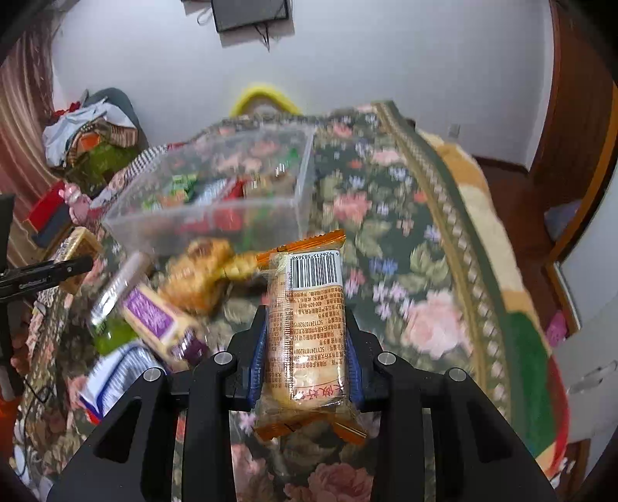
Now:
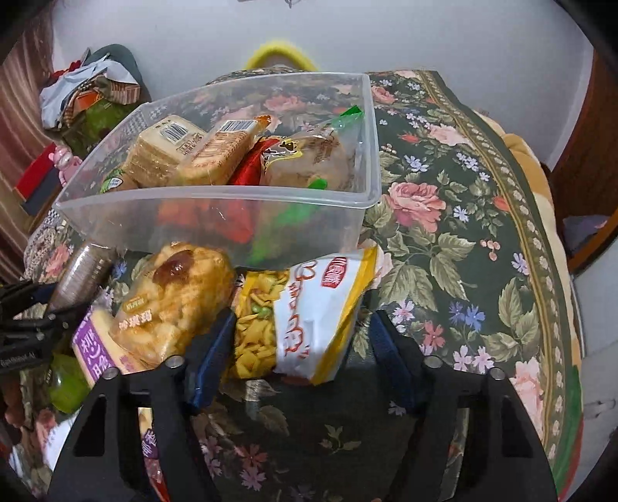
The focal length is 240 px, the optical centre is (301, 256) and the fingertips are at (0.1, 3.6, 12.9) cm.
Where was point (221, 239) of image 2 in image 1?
[224, 235]
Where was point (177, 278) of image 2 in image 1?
[203, 255]
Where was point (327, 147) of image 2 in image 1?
[282, 178]
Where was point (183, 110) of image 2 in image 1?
[187, 156]
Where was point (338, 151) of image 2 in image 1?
[286, 179]
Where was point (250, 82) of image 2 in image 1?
[237, 137]
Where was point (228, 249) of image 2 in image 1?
[229, 240]
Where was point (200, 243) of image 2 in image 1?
[212, 238]
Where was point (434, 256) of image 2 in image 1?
[359, 234]
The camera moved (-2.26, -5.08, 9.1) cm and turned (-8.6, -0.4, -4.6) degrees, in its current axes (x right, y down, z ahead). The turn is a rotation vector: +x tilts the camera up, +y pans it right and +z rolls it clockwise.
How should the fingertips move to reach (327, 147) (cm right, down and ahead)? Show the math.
Same point in image 1: (282, 178)
Lens distortion: too large to triangulate
Depth ≈ 13.1 cm
Right of the camera ≈ 1.5 cm
Down from the camera ≈ -6.5 cm
From the fingertips = (right, down, depth) - fingertips = (1.5, -6.5, 13.1) - (0.1, 3.6, 12.9) = (1.4, -10.1, 0.2) cm
Between the fingers? no
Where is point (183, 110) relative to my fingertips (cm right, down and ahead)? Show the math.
Same point in image 1: (187, 156)
Lens distortion: too large to triangulate
Depth ≈ 20.0 cm
Right of the camera ≈ -12.8 cm
Down from the camera ≈ -15.8 cm
From the fingertips = (right, down, depth) - fingertips = (-12.8, -15.8, 20.0) - (0.1, 3.6, 12.9) = (-12.9, -19.4, 7.1) cm
Between the fingers? no
